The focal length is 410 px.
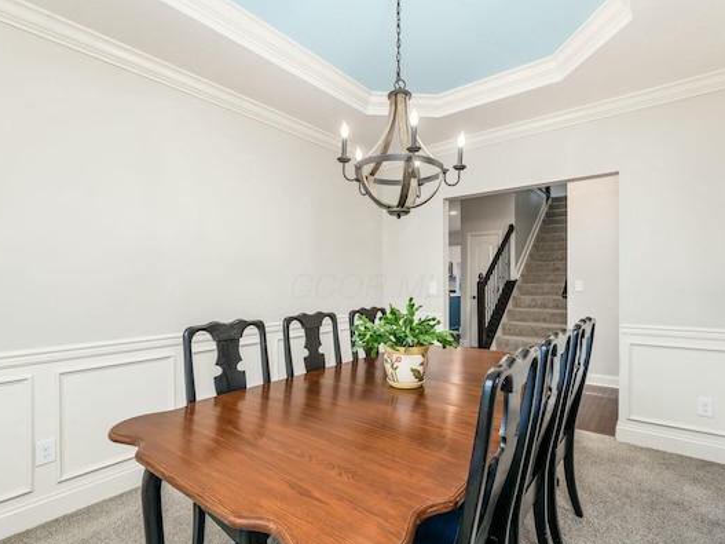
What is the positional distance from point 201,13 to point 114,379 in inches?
80.7

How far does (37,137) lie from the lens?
2138 millimetres

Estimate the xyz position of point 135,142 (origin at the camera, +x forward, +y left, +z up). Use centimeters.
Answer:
(250, 135, 77)

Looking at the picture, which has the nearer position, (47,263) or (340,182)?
(47,263)

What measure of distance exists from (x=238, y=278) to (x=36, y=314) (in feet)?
3.90

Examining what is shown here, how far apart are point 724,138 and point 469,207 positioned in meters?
4.73

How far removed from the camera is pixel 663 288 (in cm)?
277

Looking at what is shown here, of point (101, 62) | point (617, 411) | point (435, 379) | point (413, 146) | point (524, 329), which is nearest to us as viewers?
point (413, 146)

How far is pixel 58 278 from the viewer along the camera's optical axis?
2180mm

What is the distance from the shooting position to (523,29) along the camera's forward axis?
2.35m

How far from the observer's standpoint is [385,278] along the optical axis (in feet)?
14.1

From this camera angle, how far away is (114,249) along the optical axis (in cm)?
239

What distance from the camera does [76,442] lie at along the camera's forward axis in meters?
2.22

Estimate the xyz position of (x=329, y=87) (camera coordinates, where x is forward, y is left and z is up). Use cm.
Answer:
(291, 23, 129)

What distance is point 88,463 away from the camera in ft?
7.40

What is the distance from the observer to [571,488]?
6.61 ft

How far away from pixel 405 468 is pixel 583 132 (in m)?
3.09

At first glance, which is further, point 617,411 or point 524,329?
point 524,329

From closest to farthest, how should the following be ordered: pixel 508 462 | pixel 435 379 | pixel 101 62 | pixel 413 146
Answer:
pixel 508 462, pixel 413 146, pixel 435 379, pixel 101 62

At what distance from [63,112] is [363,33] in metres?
1.69

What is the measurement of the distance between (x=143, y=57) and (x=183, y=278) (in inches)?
52.9

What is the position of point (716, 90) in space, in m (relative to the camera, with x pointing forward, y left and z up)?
(2.62, -2.33, 1.19)

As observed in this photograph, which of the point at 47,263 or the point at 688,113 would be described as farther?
the point at 688,113
